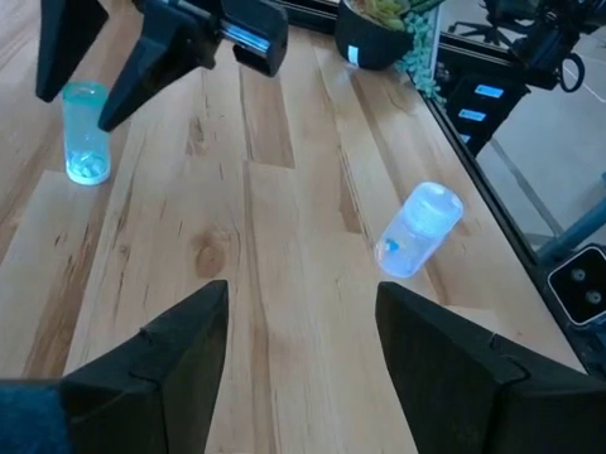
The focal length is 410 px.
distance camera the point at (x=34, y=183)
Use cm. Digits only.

23.9

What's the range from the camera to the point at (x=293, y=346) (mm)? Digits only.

221

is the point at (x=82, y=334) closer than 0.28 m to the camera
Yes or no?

Yes.

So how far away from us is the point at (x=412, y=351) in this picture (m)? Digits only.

0.087

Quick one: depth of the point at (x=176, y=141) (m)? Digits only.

0.308

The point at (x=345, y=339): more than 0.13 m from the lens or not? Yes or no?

Yes.

